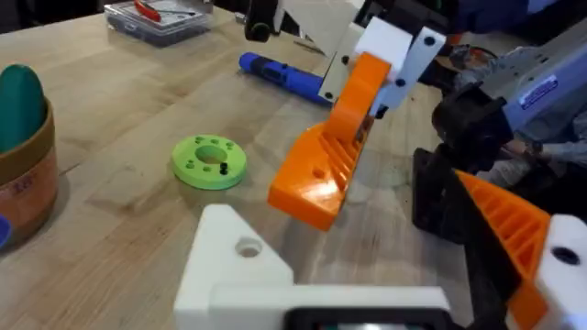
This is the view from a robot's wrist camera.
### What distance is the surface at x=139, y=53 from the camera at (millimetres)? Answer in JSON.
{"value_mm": 616}

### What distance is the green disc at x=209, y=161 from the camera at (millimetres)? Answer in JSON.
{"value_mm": 421}

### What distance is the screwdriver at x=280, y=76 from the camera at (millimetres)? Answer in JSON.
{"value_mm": 632}

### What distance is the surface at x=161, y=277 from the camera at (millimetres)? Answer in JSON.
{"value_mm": 290}

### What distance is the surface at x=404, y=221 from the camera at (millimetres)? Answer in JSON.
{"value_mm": 435}

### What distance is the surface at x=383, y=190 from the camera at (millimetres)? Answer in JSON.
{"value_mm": 479}

